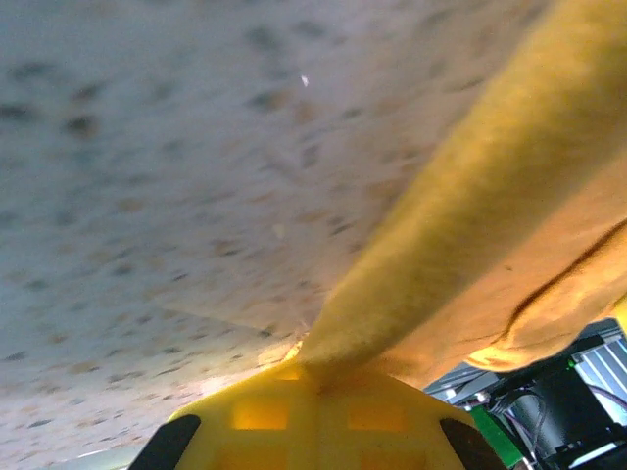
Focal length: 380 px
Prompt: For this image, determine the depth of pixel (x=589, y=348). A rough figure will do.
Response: 15 in or so.

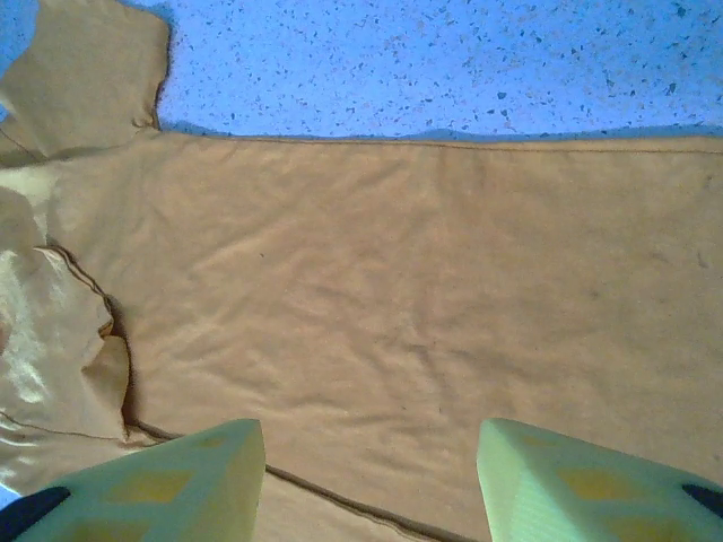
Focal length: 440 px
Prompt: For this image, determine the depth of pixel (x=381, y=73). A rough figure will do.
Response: 10 in or so.

